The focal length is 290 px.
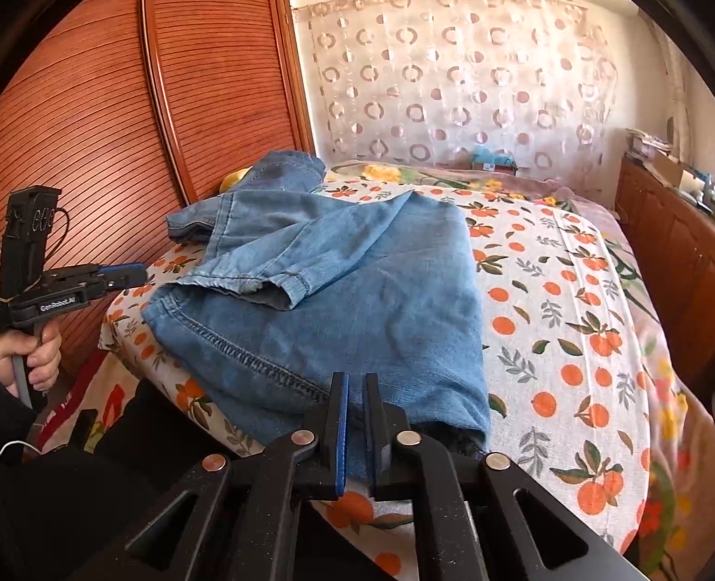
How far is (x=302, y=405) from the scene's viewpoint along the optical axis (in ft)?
0.45

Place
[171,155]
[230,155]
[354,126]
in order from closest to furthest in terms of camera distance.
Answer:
[171,155] → [230,155] → [354,126]

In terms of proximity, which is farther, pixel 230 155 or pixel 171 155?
pixel 230 155

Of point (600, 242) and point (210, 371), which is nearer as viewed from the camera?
point (210, 371)

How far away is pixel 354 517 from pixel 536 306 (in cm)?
20.8

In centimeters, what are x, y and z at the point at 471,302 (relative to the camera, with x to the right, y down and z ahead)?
(7.2, 0.7, 17.5)

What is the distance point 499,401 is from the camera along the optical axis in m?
0.15

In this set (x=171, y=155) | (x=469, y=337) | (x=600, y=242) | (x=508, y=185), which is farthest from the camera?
(x=508, y=185)

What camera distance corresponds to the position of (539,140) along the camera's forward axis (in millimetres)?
1470

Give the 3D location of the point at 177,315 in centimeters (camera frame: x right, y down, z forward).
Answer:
(-14.6, 1.8, 20.4)

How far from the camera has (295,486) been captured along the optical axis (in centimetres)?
6.2

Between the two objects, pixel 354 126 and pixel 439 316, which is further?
pixel 354 126

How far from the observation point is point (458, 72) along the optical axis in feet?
4.66

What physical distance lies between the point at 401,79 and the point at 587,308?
2028mm

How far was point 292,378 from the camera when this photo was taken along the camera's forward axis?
0.15 meters

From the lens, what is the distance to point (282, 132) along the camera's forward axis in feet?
3.78

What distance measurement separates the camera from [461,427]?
0.11 metres

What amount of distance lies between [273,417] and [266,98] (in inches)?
50.58

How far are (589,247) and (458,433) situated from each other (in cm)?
30.6

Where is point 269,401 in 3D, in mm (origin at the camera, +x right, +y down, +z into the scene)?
(-49, 61, 148)

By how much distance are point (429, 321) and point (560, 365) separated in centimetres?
10.8

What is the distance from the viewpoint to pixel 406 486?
0.06 metres

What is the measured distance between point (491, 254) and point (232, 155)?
1015 mm
